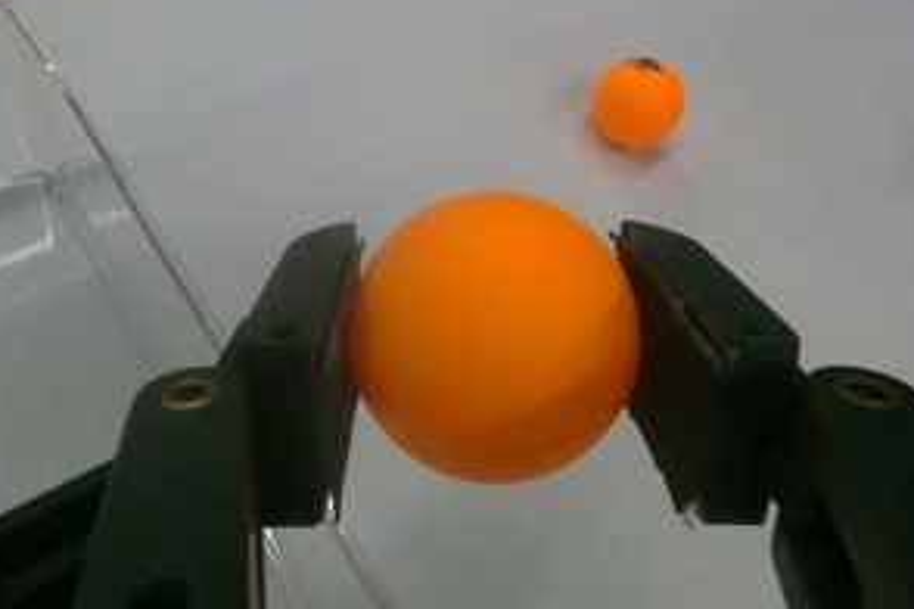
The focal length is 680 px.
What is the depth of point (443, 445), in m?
0.079
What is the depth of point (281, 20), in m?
0.315
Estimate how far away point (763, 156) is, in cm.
33.5
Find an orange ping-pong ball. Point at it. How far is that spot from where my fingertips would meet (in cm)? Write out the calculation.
Where the fingertips would meet: at (480, 281), depth ≈ 11.4 cm
Orange ping-pong ball: at (492, 312), depth ≈ 7.0 cm
Ahead = object depth − fingertip depth = 7.0 − 11.4 = -4.4 cm
Right of the fingertips ≈ -0.2 cm
Down from the fingertips ≈ 0.0 cm
Distance = √(ahead² + right² + down²) = √((-4.4)² + (-0.2)² + 0.0²) = 4.4 cm
